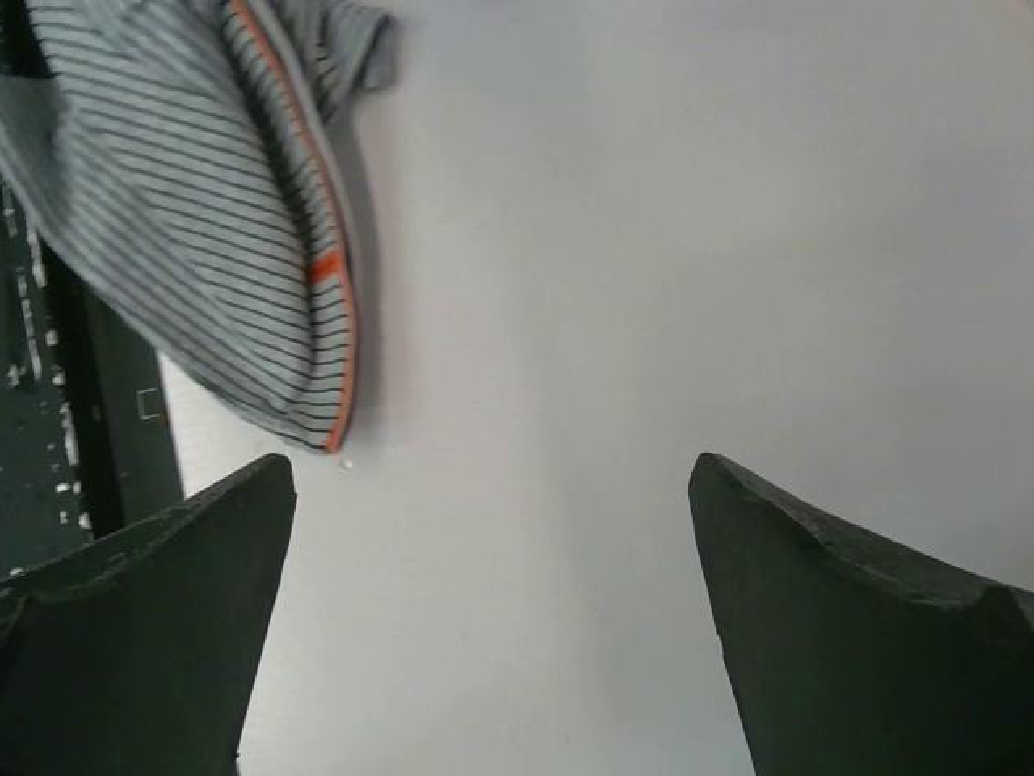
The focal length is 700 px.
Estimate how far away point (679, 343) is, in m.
0.319
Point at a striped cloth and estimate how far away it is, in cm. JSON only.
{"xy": [159, 149], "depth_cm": 28.3}
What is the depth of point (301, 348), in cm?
29.1
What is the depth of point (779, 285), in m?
0.325
